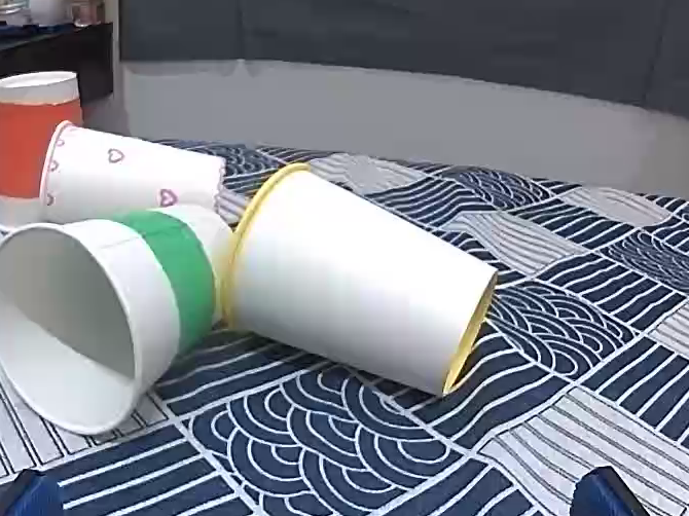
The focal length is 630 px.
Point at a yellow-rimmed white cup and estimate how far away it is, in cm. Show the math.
Position in the image: (361, 293)
Edges: (231, 236), (483, 319)
Apparent span = √((483 − 231)² + (319 − 236)²) = 265 px
Real span ≈ 9.7 cm
Distance from the camera = focal length × real span ÷ apparent span = 630 × 9.7 ÷ 265 = 23.1 cm
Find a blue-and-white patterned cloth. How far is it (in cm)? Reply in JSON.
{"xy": [618, 437], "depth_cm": 22.2}
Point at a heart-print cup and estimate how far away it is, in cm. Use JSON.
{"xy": [125, 180], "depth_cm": 30.1}
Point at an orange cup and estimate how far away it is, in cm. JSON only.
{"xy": [28, 139], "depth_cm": 34.1}
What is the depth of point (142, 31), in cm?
102.2
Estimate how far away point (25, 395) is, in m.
0.216
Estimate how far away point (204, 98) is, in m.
1.058
